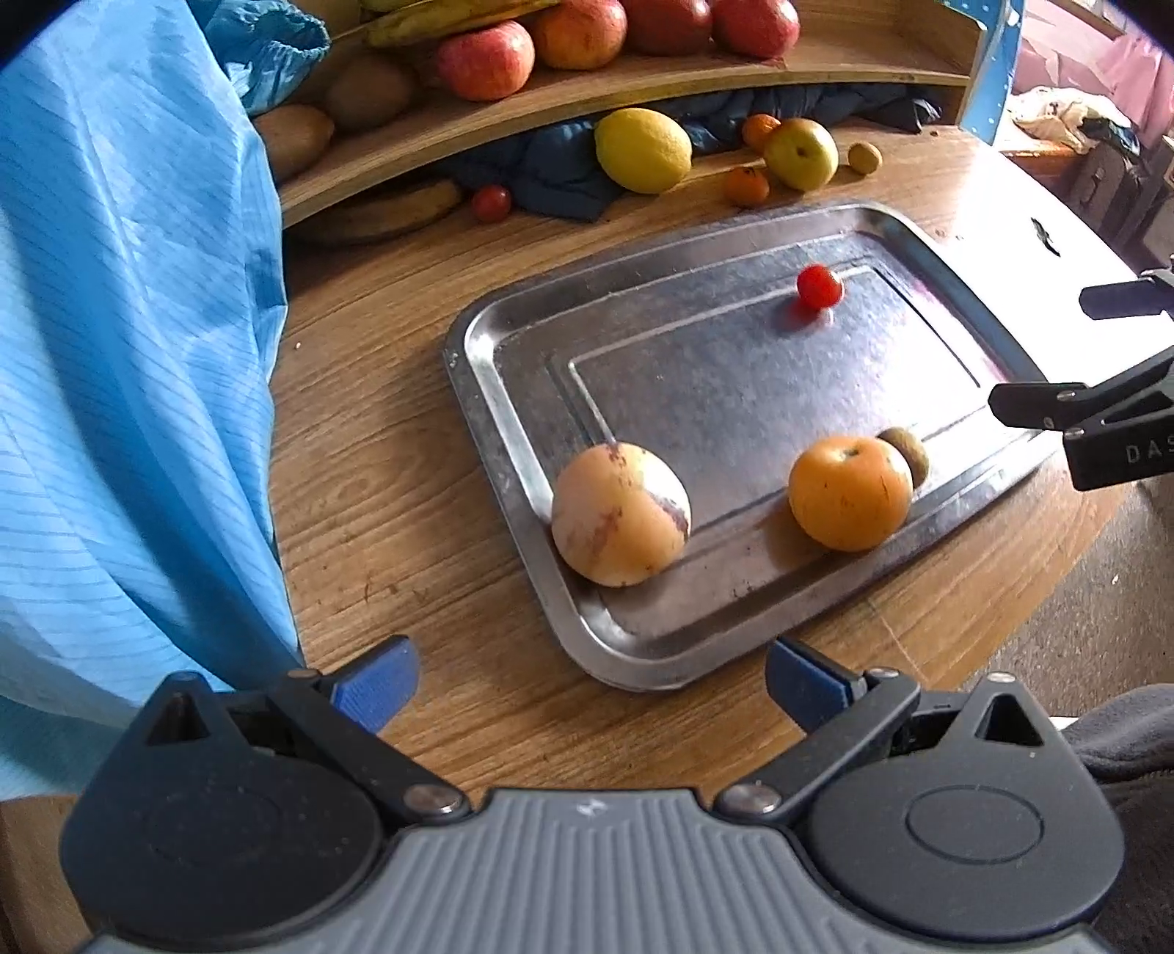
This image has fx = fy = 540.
**Tell me how wide the pale round fruit @ <621, 518> is. (in cm)**
4.7

**farther from camera: the metal tray @ <679, 346> or the pale round fruit @ <621, 518>?**
metal tray

